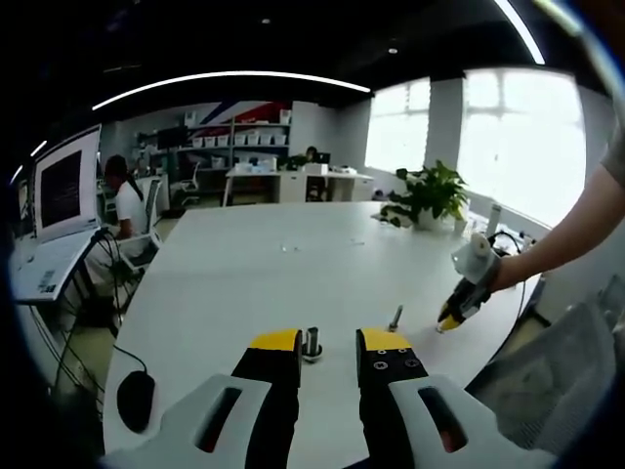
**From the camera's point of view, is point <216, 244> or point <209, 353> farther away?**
point <216, 244>

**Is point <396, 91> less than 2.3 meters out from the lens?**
Nope

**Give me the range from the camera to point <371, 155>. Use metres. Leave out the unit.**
3.90

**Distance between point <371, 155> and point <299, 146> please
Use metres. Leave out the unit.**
2.12

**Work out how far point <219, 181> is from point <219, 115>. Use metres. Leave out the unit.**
1.78

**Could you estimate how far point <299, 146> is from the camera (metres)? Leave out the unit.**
5.04

